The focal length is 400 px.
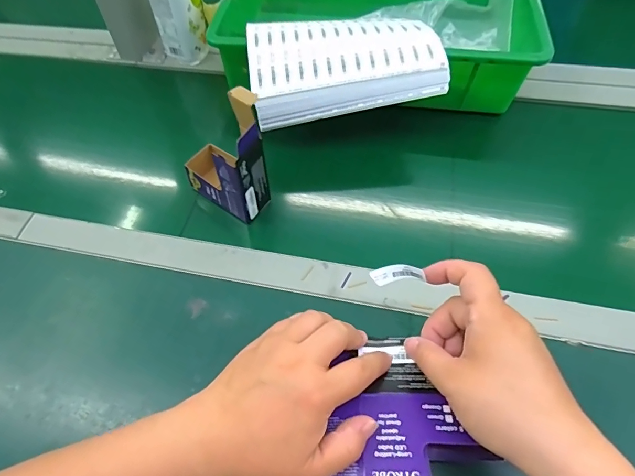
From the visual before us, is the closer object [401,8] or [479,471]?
[479,471]

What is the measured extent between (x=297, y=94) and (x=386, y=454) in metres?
0.357

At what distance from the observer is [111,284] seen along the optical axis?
1.450 feet

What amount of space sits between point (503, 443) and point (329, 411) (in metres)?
0.097

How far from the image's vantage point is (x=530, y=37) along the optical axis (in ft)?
1.691

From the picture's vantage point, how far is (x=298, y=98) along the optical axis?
17.60 inches

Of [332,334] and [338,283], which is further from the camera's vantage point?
[338,283]

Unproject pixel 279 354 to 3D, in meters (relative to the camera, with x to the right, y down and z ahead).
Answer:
(-0.026, 0.078, 0.264)

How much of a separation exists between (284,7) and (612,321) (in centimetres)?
66.2

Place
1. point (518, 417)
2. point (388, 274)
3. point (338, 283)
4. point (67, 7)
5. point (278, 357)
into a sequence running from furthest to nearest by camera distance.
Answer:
point (67, 7) → point (338, 283) → point (388, 274) → point (278, 357) → point (518, 417)

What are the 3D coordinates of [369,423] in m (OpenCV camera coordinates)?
(0.033, 0.122, 0.267)

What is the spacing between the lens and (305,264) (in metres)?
0.427

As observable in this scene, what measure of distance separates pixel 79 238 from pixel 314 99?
0.321 metres

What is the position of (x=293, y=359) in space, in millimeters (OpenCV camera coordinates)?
(-17, 80, 260)

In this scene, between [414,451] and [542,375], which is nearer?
[542,375]

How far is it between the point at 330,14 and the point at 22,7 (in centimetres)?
83.8

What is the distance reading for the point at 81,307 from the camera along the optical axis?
43.3 cm

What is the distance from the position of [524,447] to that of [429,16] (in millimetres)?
605

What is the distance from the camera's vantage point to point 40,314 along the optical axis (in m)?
0.426

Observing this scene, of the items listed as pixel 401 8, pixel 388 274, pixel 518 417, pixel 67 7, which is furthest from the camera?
pixel 67 7

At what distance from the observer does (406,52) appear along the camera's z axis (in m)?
0.452

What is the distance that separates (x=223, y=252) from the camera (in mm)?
435

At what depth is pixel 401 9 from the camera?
0.666 metres
